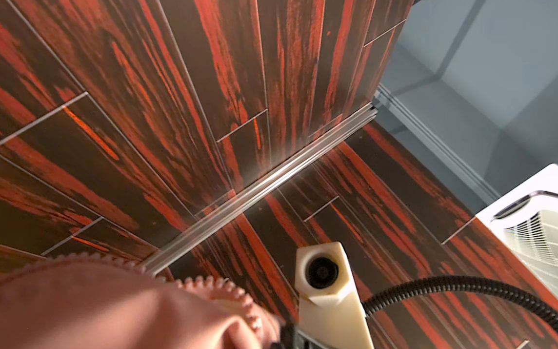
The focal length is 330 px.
The distance from the surface at x=372, y=196 to the surface at x=15, y=0 is 76.3 centimeters.
The surface at x=123, y=49 sits 34.0 centimeters from the camera.
In this image, the surface at x=112, y=199 is behind the surface at x=72, y=16 by roughly 22.9 centimeters.
The range from the camera to the surface at x=15, y=0 is 25.2 centimeters.
The actual distance between the surface at x=123, y=49 and the surface at x=296, y=204 is close to 58.0 centimeters.
Seen from the camera, the surface at x=296, y=204 lies at a depth of 84.4 centimeters.
